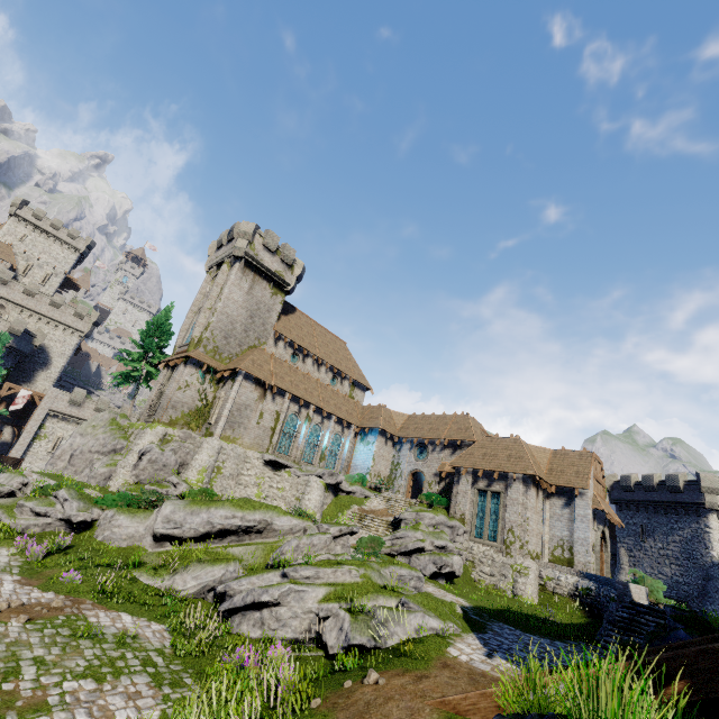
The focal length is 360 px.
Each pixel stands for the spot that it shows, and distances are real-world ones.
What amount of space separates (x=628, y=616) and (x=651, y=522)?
33.6 metres

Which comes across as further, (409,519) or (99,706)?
(409,519)

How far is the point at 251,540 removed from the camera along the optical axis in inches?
681

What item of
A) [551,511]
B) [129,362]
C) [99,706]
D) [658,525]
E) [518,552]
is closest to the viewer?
[99,706]

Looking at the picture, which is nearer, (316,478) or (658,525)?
(316,478)

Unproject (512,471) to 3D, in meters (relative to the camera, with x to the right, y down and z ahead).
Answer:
(11.22, 8.18, 26.30)

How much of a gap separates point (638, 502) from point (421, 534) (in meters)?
34.2

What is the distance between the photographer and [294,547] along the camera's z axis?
1512cm

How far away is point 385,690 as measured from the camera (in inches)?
299

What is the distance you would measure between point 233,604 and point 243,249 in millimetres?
29019

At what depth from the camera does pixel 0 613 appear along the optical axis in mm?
9617

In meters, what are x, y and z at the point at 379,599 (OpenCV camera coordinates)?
(0.66, 8.09, 12.13)

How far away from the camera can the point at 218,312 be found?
31.9 metres

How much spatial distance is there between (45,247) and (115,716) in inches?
3059

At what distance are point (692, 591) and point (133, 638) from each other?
47355 mm

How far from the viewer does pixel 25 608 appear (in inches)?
404

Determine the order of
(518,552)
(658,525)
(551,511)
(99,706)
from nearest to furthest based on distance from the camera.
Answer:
1. (99,706)
2. (518,552)
3. (551,511)
4. (658,525)

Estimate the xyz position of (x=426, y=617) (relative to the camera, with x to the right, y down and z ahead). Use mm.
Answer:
(2018, 7783, 10852)

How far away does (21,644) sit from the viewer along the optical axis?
27.9 ft

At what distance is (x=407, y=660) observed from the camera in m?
8.95

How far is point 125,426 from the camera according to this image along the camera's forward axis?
101 feet

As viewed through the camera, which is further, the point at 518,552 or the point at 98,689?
the point at 518,552

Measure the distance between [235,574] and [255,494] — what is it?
13.2 m
